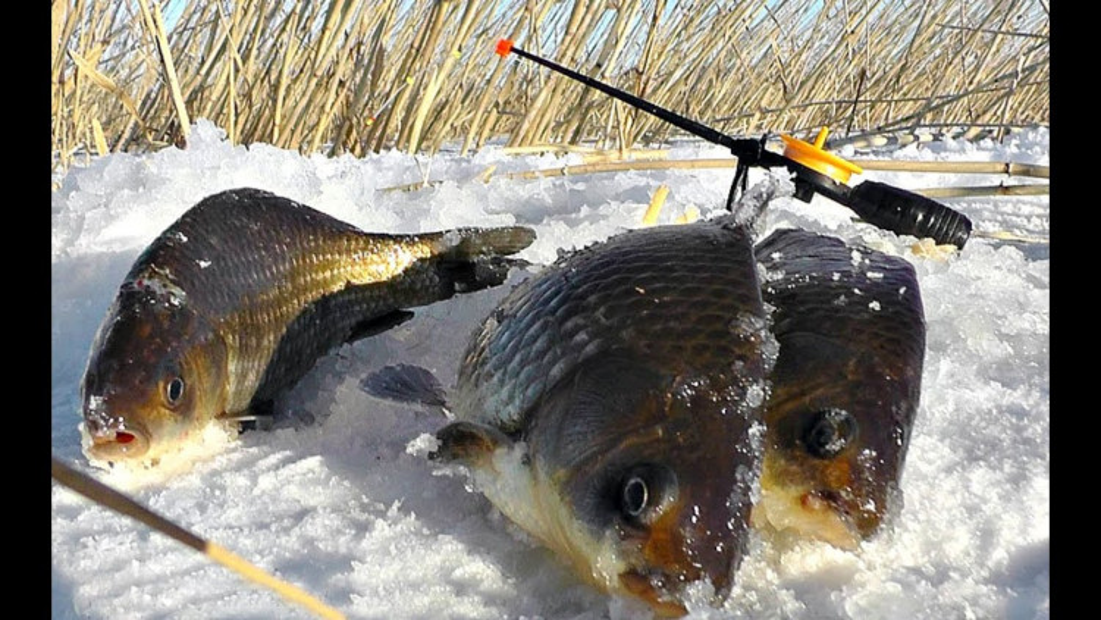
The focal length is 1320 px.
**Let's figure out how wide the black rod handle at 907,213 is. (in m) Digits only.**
0.032

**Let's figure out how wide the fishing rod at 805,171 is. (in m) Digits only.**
0.052

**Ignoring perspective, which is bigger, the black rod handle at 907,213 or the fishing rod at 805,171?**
fishing rod

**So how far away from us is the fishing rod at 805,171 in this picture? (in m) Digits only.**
0.965

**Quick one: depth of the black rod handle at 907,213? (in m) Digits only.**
0.968

